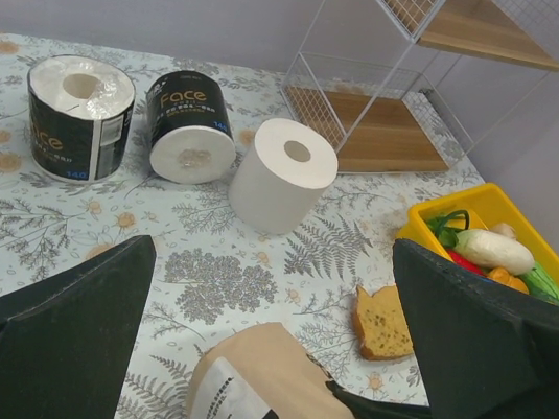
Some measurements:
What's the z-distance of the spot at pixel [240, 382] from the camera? 298 mm.
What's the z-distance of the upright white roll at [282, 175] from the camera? 456 mm.
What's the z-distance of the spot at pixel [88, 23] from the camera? 595 mm.
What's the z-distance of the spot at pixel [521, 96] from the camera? 800 mm.
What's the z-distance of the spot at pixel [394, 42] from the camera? 822 mm.
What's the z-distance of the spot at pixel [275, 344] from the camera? 325 mm.
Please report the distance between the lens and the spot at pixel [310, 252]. 541 mm.
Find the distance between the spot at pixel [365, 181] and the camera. 673 mm.
